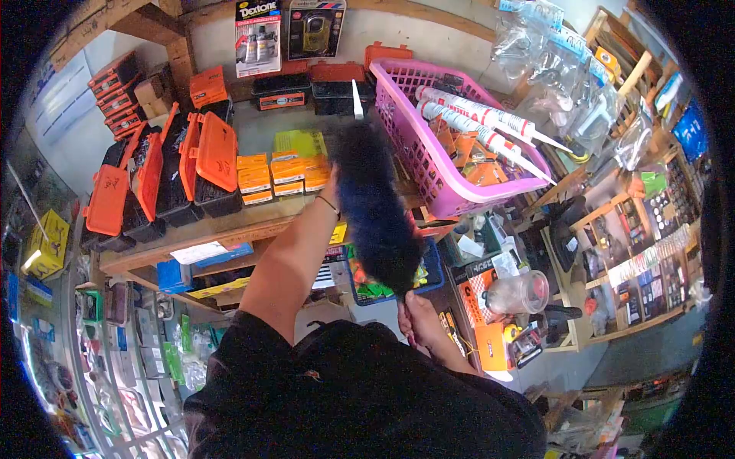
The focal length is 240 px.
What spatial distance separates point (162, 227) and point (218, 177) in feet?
0.611

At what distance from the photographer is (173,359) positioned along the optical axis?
600 millimetres

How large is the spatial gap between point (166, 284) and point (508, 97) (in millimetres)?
1351

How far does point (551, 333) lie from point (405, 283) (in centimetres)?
236.1

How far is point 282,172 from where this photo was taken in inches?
13.94

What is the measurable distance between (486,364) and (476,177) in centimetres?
79.0

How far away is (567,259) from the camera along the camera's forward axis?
1.442 meters

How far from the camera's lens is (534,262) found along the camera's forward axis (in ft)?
6.045

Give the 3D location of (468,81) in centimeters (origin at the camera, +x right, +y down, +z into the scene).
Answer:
(30.4, -42.2, 49.7)

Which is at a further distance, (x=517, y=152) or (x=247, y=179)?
(x=517, y=152)

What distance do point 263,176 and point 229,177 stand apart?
0.055 metres

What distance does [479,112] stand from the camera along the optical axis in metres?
0.406

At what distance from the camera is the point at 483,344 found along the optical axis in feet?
2.472

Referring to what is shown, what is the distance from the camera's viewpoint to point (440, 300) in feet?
3.343

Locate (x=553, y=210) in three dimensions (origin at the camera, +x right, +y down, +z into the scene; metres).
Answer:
(1.685, -0.198, 1.512)

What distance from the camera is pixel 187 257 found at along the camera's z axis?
1.154 feet

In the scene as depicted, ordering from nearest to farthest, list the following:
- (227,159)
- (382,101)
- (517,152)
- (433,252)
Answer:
(227,159), (517,152), (382,101), (433,252)

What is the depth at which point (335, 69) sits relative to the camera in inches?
20.09

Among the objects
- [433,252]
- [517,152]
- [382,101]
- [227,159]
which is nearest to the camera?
[227,159]

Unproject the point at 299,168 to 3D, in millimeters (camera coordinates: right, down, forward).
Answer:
(-96, -106, 362)

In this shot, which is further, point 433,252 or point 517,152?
point 433,252

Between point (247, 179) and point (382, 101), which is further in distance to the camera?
point (382, 101)

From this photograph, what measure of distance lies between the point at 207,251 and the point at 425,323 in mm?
417
